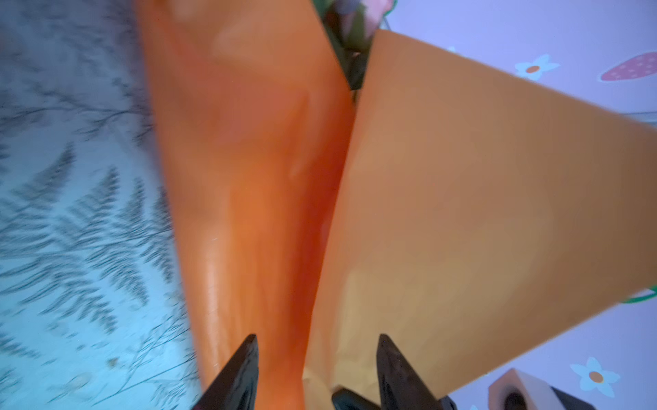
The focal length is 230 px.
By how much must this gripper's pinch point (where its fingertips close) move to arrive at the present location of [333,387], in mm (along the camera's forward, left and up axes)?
(73, -11, -67)

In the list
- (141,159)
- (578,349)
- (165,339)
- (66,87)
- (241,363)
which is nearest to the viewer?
(241,363)

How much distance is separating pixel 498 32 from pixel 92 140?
52.0 cm

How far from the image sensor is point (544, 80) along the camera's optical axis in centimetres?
42.8

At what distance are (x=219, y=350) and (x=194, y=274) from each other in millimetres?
61

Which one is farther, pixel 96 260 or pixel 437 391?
pixel 437 391

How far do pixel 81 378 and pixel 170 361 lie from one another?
4.8 cm

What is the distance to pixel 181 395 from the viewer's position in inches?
7.01

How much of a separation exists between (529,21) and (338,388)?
51.0 centimetres

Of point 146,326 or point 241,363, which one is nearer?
point 241,363

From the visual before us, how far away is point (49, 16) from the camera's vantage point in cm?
10.5

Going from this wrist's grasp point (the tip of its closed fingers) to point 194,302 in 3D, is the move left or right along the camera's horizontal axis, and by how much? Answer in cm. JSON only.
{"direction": "left", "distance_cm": 8.7}

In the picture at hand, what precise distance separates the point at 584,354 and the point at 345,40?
2.335ft

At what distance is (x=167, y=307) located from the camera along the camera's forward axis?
161 mm

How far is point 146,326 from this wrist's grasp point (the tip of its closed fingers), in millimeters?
130

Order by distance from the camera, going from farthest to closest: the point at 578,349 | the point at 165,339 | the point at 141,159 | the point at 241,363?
the point at 578,349, the point at 165,339, the point at 141,159, the point at 241,363

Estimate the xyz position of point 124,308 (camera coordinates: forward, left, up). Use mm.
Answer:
(142, 121, -54)

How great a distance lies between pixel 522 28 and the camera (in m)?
0.34

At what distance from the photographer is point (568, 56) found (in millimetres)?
375

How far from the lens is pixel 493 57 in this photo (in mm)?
404

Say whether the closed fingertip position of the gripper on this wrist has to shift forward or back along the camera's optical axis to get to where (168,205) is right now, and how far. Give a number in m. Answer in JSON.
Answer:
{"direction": "forward", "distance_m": 0.058}

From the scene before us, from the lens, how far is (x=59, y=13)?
0.11 meters

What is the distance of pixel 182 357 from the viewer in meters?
0.17

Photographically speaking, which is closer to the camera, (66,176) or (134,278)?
(66,176)

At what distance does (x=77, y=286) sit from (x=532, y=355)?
766 millimetres

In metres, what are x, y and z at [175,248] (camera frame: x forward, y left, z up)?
(0.159, 0.099, -0.022)

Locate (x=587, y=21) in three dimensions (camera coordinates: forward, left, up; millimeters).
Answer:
(321, -374, 252)
